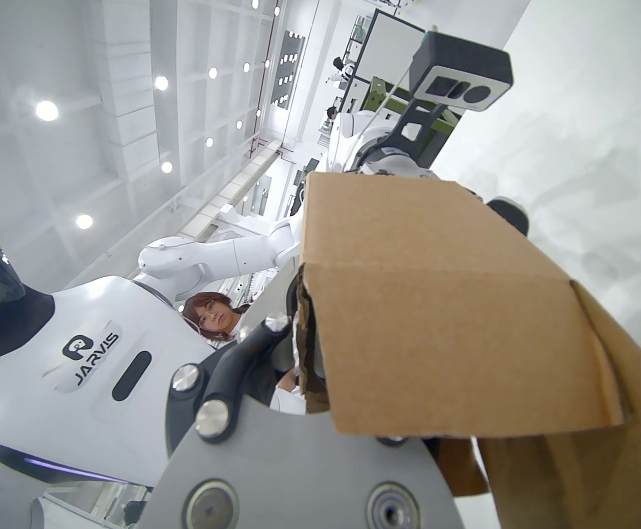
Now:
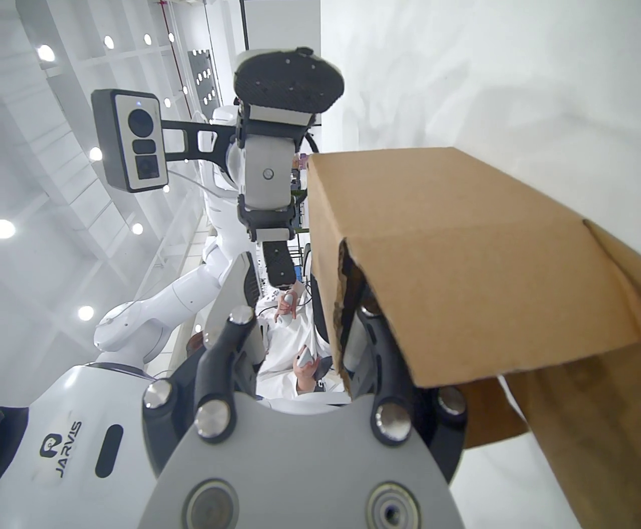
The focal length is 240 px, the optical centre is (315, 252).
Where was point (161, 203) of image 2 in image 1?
[198, 154]
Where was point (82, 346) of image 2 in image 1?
[67, 251]
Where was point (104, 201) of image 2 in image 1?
[149, 128]
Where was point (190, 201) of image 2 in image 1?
[225, 164]
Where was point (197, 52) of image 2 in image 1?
[293, 35]
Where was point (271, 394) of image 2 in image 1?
hidden
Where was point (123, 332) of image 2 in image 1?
[174, 264]
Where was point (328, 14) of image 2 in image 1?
hidden
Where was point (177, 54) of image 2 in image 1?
[275, 28]
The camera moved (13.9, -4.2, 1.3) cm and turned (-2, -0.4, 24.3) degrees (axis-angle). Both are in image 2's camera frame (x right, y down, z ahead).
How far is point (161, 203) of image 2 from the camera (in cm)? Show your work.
In image 1: (198, 154)
Lens distortion: small
Corrected for the turn = (198, 154) rotated by (2, 0.4, -24.3) degrees = (167, 202)
Disparity in x = 167 − 161 = 6 px, too small to triangulate
Depth ≈ 523.5 cm
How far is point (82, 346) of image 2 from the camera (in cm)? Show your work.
In image 1: (67, 251)
Lens distortion: too large to triangulate
Depth ≈ 344.6 cm
